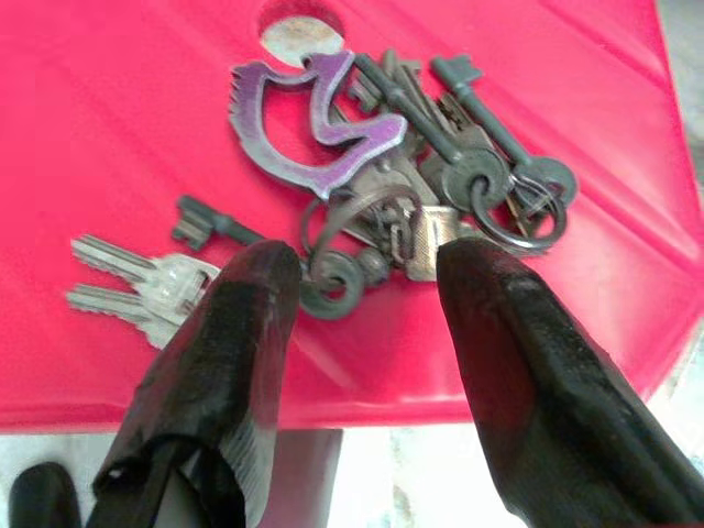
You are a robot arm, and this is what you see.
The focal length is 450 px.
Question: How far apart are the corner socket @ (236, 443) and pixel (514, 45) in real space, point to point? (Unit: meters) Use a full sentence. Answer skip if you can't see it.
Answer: skip

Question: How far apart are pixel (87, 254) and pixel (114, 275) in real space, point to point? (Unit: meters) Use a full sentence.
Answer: As the crow flies, pixel (87, 254) to pixel (114, 275) is 0.009 m.

